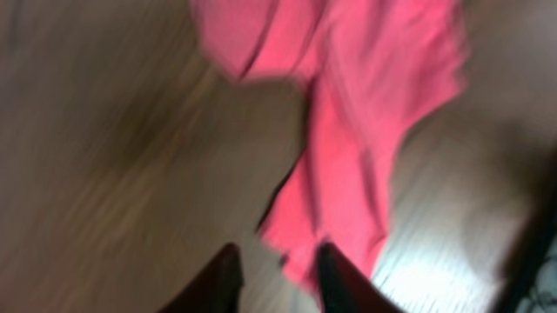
### State whether the coral fabric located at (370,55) appears left or right of the gripper.
right

### What forward distance along the gripper's axis separates the fingertips from the coral fabric? A rough figure will do. Spell it out.
eleven inches

